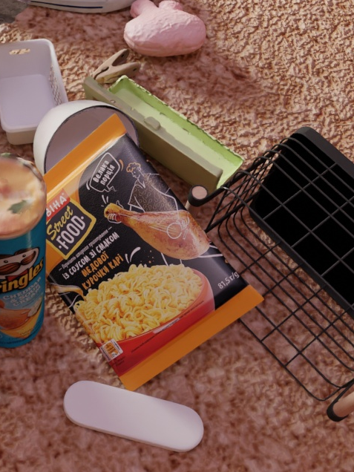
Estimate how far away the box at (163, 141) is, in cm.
78.7
